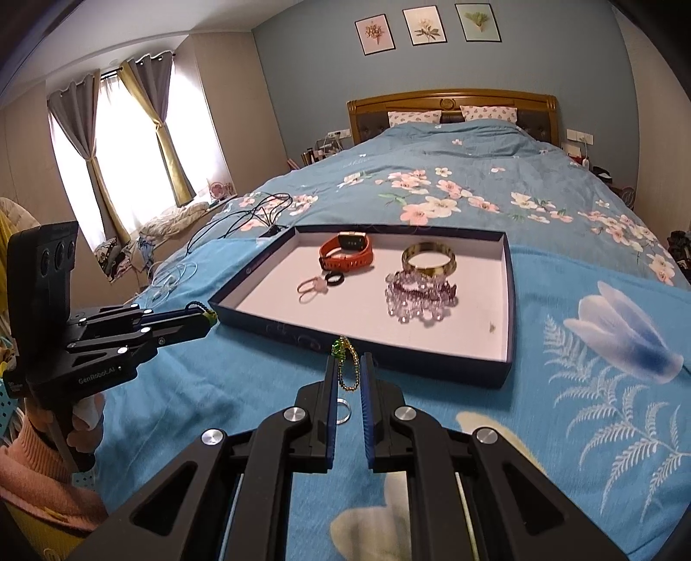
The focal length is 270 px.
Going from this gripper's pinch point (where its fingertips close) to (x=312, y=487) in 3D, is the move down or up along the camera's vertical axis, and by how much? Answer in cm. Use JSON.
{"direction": "down", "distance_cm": 8.2}

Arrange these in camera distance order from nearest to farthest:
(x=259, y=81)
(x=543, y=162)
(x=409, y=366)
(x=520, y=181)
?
1. (x=409, y=366)
2. (x=520, y=181)
3. (x=543, y=162)
4. (x=259, y=81)

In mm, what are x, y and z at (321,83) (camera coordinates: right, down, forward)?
(-251, -2093, 1938)

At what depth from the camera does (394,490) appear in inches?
4.90

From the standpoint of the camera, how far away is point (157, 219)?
184.9cm

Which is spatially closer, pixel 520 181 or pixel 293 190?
pixel 520 181

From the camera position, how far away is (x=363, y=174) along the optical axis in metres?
0.878

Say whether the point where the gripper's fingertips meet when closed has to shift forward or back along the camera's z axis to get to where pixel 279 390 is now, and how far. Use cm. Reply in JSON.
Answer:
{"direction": "forward", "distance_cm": 7.2}

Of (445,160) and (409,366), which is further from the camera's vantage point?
(445,160)

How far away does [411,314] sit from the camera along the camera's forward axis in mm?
235

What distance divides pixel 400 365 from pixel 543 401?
113 millimetres

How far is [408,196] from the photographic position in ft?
1.941

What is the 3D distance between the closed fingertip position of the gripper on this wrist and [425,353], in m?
0.061

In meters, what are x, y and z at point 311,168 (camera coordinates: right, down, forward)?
(-0.194, -0.716, 1.329)

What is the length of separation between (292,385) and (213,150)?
2683mm

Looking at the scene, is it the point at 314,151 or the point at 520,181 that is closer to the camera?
the point at 520,181

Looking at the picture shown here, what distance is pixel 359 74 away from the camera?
1.733 metres

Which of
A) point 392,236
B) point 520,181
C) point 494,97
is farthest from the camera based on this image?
point 494,97

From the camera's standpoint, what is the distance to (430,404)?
0.165 metres

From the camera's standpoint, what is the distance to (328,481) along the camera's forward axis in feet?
0.449

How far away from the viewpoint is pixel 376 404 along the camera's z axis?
0.082 meters

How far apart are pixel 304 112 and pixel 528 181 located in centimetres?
239.6

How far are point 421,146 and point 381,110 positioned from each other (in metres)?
1.048

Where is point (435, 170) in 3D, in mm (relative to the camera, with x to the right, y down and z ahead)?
(306, -442, 802)

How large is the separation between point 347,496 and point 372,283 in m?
0.209

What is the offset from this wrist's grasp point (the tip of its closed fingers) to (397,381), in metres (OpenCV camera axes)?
(0.036, 0.024, 0.057)

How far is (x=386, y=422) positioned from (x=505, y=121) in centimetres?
205.0
